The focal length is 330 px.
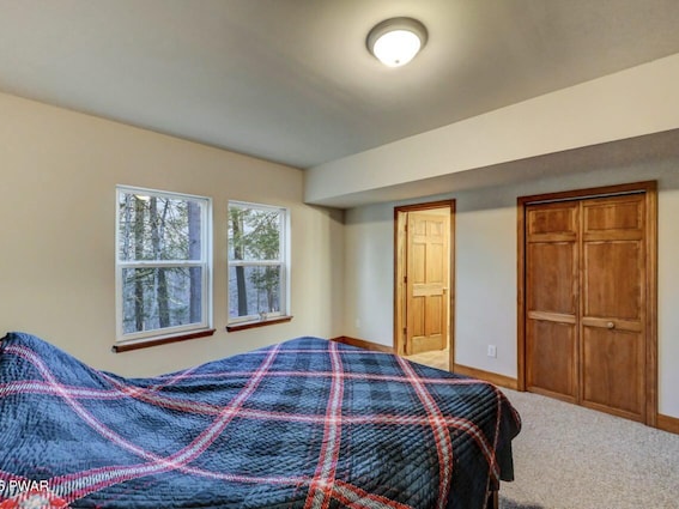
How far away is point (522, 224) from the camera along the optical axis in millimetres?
3307

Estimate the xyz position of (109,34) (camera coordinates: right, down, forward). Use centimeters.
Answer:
(-119, -114, 174)

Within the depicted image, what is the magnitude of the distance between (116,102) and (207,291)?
6.12 ft

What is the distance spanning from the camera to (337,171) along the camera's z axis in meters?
3.92

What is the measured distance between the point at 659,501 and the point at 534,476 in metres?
0.60

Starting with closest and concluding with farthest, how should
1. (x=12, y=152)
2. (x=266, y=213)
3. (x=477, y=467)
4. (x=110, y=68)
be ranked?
(x=477, y=467)
(x=110, y=68)
(x=12, y=152)
(x=266, y=213)

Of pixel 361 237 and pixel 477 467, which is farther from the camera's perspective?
pixel 361 237

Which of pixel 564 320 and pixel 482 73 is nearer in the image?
pixel 482 73

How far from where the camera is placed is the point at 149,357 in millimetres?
3065

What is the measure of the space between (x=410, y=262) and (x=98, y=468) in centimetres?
400

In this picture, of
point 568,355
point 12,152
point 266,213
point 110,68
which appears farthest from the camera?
point 266,213

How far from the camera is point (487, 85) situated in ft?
7.21

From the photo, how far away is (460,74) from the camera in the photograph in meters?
2.07

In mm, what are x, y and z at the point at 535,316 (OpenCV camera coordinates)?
(1939, 615, 3247)

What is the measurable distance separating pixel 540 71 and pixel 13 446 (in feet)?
9.36

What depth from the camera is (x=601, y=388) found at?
2850 mm

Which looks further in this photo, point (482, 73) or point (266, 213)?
point (266, 213)

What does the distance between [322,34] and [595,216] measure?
109 inches

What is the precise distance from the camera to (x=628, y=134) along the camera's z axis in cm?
203

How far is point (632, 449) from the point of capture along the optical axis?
2275 millimetres

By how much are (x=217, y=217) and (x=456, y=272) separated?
272 centimetres

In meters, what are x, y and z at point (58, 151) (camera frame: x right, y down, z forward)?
(-2.18, -0.80, 2.59)

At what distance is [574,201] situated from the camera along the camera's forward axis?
9.90 ft
